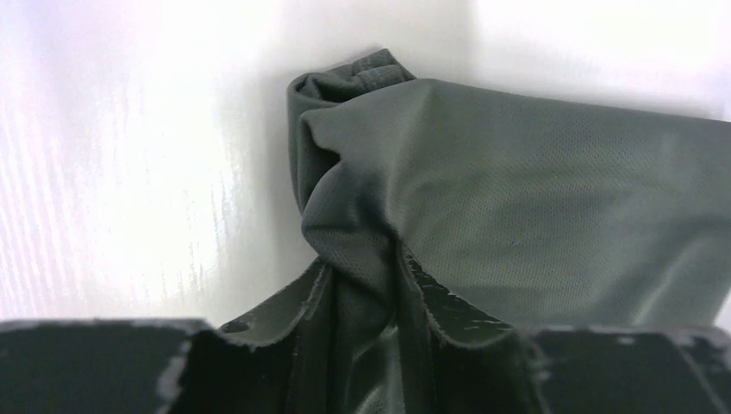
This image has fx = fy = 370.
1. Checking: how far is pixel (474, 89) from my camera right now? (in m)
0.144
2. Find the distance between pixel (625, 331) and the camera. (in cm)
3.3
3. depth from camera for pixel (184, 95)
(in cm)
12.2
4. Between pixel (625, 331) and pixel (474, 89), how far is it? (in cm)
12.6
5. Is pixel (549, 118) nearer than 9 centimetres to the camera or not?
No
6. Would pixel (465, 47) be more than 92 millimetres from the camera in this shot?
Yes
